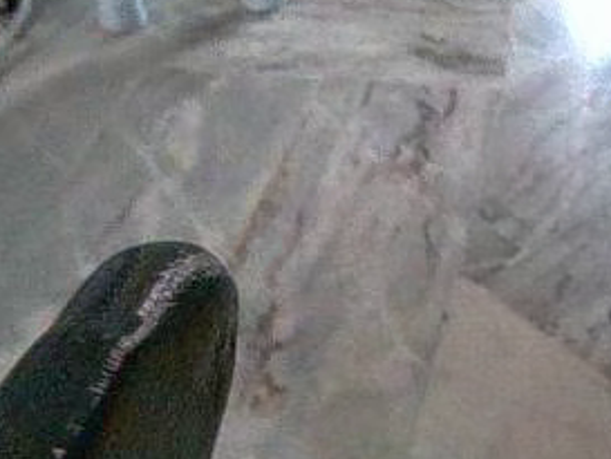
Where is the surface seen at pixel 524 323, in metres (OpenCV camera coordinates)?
(0.256, 0.110, 1.046)

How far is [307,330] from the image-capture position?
1.072 m

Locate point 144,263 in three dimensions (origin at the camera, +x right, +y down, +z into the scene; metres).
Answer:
(-0.015, 0.003, 0.094)

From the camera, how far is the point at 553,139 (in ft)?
4.301

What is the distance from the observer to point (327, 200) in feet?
4.096

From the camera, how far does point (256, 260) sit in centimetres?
117.1

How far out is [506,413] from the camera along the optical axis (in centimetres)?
95.2

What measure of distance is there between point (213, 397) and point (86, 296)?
17mm

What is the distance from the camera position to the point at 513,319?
105.1cm

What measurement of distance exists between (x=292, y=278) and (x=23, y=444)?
3.516ft

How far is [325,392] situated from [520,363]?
217 mm

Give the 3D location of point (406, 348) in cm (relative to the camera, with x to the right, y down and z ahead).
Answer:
(11.5, 13.4, 103.5)

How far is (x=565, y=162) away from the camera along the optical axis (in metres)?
1.267

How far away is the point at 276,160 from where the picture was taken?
1.324m

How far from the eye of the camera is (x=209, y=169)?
4.338 ft
